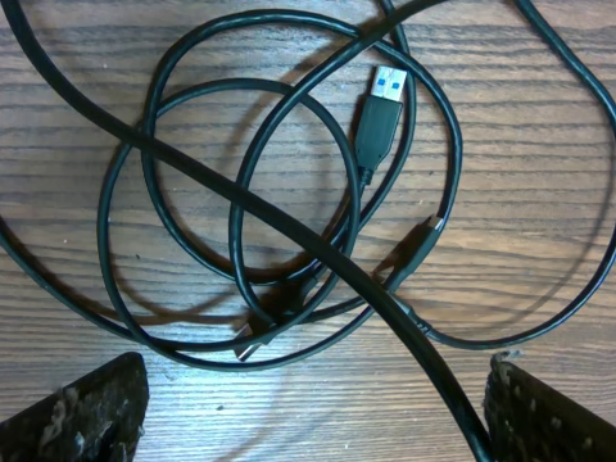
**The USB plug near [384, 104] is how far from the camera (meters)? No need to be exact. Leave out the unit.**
0.17

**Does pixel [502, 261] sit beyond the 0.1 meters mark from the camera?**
yes

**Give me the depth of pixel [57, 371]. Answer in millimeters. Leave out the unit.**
189

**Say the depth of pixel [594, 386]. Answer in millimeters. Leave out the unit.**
259

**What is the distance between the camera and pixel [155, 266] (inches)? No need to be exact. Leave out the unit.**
7

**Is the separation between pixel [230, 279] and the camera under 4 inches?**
no

